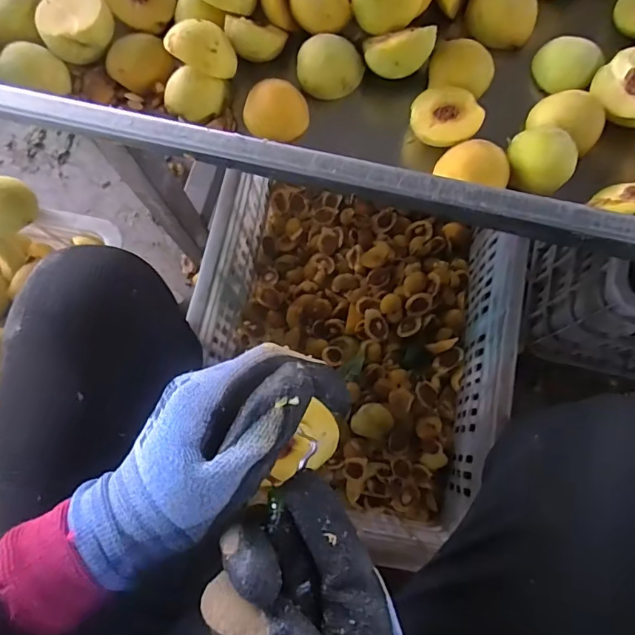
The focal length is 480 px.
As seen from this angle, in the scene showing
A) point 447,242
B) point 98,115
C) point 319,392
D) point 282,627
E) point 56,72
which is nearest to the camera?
point 282,627

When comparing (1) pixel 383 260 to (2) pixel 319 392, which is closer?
(2) pixel 319 392

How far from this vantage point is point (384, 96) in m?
0.449

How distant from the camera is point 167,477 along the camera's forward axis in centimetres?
21.8

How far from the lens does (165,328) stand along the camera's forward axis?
0.352 m

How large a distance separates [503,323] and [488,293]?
72 mm

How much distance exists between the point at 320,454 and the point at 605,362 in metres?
0.625

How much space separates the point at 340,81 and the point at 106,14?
0.208m

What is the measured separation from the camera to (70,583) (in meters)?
0.217

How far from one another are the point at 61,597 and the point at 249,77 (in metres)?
0.419

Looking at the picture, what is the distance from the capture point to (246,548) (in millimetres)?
211

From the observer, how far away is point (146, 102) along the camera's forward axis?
0.432 metres

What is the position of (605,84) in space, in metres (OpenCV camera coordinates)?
(0.241, -0.195, 0.402)

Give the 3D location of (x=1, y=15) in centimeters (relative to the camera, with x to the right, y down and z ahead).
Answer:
(-27.6, -26.4, 42.0)

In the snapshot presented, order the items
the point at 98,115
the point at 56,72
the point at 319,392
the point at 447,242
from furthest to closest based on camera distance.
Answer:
the point at 447,242
the point at 56,72
the point at 98,115
the point at 319,392

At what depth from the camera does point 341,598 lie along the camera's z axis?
0.692ft

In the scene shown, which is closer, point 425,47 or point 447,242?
point 425,47

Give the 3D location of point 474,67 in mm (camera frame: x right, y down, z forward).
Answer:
(137, -217, 417)

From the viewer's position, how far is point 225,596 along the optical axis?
0.211 m

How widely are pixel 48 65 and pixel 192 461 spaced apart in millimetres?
387

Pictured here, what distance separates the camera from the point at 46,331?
1.047ft

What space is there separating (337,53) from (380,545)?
0.453 m

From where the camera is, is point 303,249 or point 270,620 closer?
point 270,620
